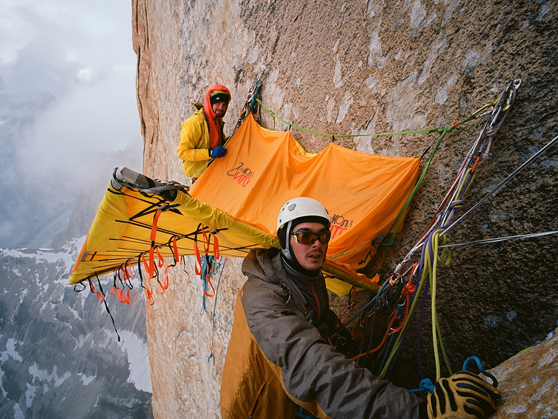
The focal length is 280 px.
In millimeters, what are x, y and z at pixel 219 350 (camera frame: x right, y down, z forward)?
(-830, 1951, 3879)

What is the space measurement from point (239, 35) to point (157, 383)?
25.9ft

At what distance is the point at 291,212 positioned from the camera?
4.94 feet

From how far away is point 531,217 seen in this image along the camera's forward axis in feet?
4.23

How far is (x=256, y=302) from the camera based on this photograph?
119 centimetres

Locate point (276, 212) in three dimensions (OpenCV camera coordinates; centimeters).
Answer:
(-2, 3, 254)

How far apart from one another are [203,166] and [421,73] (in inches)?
98.7

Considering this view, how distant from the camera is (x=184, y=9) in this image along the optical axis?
203 inches

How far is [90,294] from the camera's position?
1224 inches

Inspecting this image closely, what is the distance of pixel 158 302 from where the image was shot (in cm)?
655

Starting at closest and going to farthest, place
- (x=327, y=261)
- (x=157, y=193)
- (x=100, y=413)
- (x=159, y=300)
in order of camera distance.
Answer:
1. (x=157, y=193)
2. (x=327, y=261)
3. (x=159, y=300)
4. (x=100, y=413)

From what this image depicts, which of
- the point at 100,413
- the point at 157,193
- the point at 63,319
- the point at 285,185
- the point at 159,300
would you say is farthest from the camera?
the point at 63,319

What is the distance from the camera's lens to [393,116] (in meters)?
2.01

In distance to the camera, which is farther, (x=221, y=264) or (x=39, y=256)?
(x=39, y=256)

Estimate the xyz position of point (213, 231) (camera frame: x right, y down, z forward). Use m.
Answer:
(-0.37, 0.12, 1.58)

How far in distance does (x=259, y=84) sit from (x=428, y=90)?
93.5 inches

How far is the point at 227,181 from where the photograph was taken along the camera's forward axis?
313 cm

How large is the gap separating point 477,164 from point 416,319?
966 millimetres

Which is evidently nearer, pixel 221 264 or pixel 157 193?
pixel 157 193

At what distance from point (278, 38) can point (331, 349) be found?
346 cm

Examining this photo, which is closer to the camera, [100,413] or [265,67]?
[265,67]

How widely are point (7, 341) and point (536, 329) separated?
137ft

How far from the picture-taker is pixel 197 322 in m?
4.62
